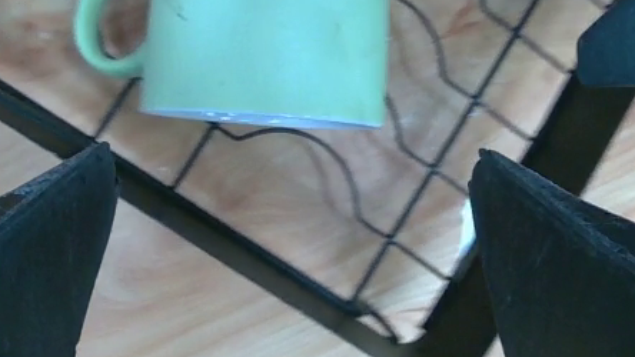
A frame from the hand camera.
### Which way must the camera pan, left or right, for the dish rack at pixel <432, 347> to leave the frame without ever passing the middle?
Left

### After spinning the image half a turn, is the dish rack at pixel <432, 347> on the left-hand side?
Yes

